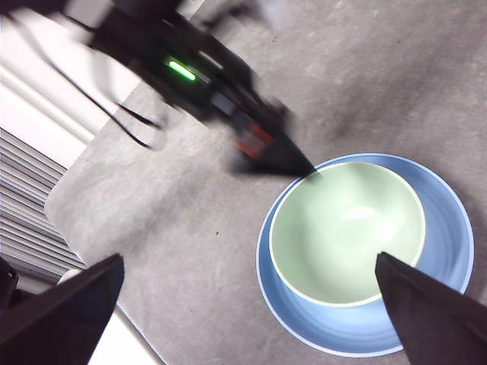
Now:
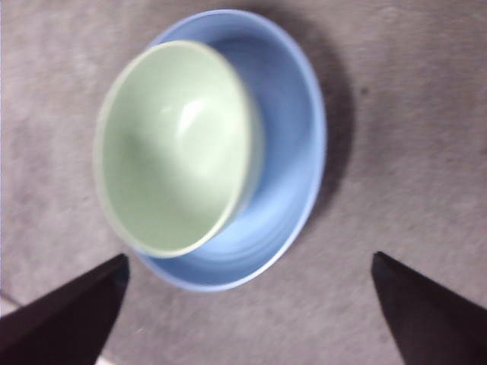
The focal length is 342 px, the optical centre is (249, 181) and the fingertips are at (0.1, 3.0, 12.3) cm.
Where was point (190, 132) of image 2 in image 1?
[346, 227]
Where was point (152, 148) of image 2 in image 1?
[311, 224]
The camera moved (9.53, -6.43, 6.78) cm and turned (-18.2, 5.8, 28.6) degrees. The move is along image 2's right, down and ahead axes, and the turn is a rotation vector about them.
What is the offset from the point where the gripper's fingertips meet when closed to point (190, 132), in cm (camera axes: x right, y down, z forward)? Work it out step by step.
Match in image 1: (346, 227)
Lens distortion: small
Without the rotation = (346, 227) rotated by (18.2, -5.8, -28.6) degrees = (296, 78)
Disparity in x = 296 − 190 = 106 px
Pixels from centre = 296 − 249 = 47 px
Depth = (focal length × move right − pixels from centre × move ahead) ÷ disparity = (342 × 9.53 − 47 × 6.78) ÷ 106 = (3259.26 − 318.66) ÷ 106 = 2940.6 ÷ 106 = 27.7 cm
Right of the camera = (x − centre x) × depth ÷ focal length = (190 − 249) × 27.7 ÷ 342 = -4.8 cm
Down from the camera = (y − centre y) × depth ÷ focal length = (132 − 181) × 27.7 ÷ 342 = -4.0 cm
From the fingertips = (right, down, depth) − fingertips = (-4.8, -4.0, 27.7) − (0.1, 3.0, 12.3) = (-4.9, -7.0, 15.4) cm
Between the fingers? no
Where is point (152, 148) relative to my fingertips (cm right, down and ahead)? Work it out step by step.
Match in image 1: (311, 224)
Lens distortion: small
Without the rotation = (311, 224) rotated by (18.2, -5.8, -28.6) degrees = (264, 92)
Disparity in x = 264 − 152 = 112 px
Pixels from centre = 264 − 249 = 15 px
Depth = (focal length × move right − pixels from centre × move ahead) ÷ disparity = (342 × 9.53 − 15 × 6.78) ÷ 112 = (3259.26 − 101.7) ÷ 112 = 3157.56 ÷ 112 = 28.2 cm
Right of the camera = (x − centre x) × depth ÷ focal length = (152 − 249) × 28.2 ÷ 342 = -8.0 cm
Down from the camera = (y − centre y) × depth ÷ focal length = (148 − 181) × 28.2 ÷ 342 = -2.7 cm
From the fingertips = (right, down, depth) − fingertips = (-8.0, -2.7, 28.2) − (0.1, 3.0, 12.3) = (-8.1, -5.7, 15.9) cm
Between the fingers? no
